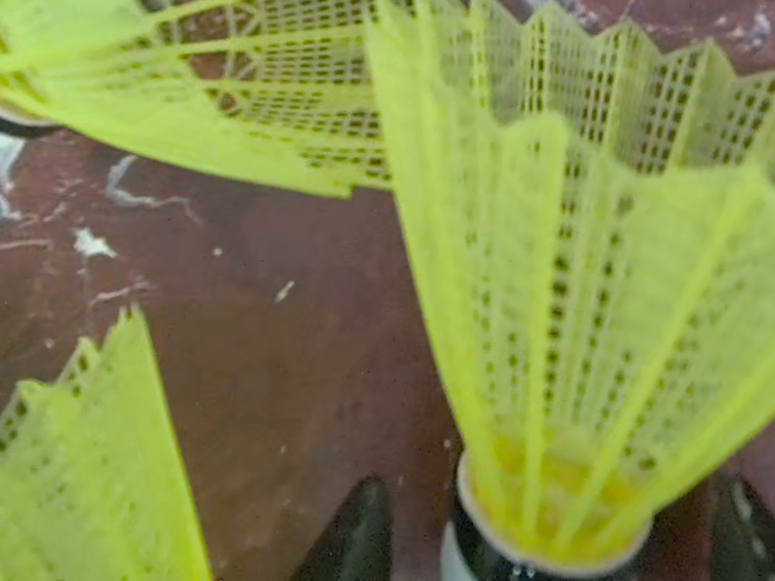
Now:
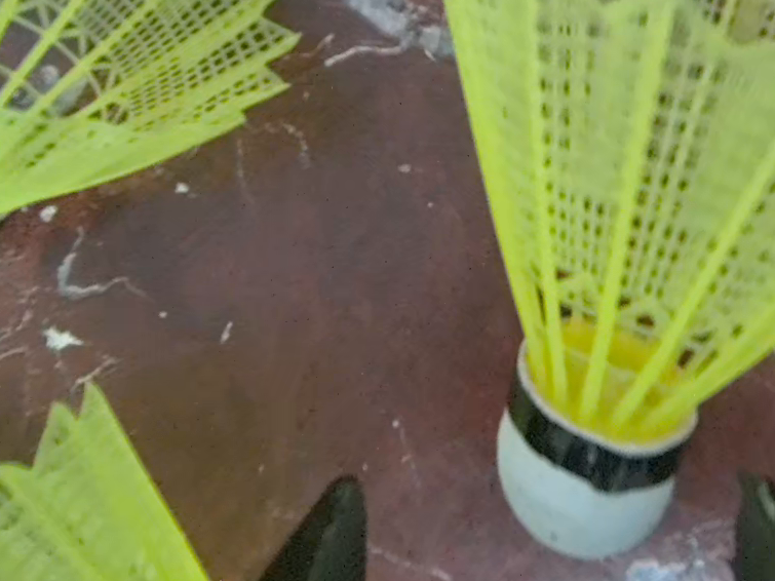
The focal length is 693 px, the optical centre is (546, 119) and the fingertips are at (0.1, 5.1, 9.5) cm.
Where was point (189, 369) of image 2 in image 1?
[231, 318]
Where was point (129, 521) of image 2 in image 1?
[148, 479]
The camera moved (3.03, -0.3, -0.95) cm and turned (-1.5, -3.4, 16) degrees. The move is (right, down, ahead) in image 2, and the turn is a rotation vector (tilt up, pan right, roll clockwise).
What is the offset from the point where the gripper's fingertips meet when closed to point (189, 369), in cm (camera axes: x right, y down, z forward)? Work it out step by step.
Match in image 1: (231, 318)
Lens distortion: small
Corrected for the turn = (231, 318) rotated by (1.5, 3.4, -16) degrees = (343, 365)
Parallax in x = 343 - 189 = 154 px
Pixels from centre = 343 - 546 = -203 px
Depth = (focal length * move right - pixels from centre * move ahead) / parallax = (693 * 3.03 - (-203) * (-0.95)) / 154 = (2099.79 - 192.85) / 154 = 1906.94 / 154 = 12.4 cm
Right of the camera ≈ -6.4 cm
Down from the camera ≈ 4.2 cm
Offset = (right, down, depth) - fingertips = (-6.4, 4.2, 12.4) - (0.1, 5.1, 9.5) = (-6.5, -0.9, 2.9) cm
Between the fingers? no
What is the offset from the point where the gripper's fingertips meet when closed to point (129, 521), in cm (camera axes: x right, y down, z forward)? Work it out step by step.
Match in image 1: (148, 479)
Lens distortion: small
Corrected for the turn = (148, 479) rotated by (1.5, 3.4, -16) degrees = (312, 533)
Parallax in x = 312 - 129 = 183 px
Pixels from centre = 312 - 546 = -234 px
Depth = (focal length * move right - pixels from centre * move ahead) / parallax = (693 * 3.03 - (-234) * (-0.95)) / 183 = (2099.79 - 222.3) / 183 = 1877.49 / 183 = 10.3 cm
Right of the camera ≈ -6.2 cm
Down from the camera ≈ 5.6 cm
Offset = (right, down, depth) - fingertips = (-6.2, 5.6, 10.3) - (0.1, 5.1, 9.5) = (-6.3, 0.5, 0.8) cm
Between the fingers? no
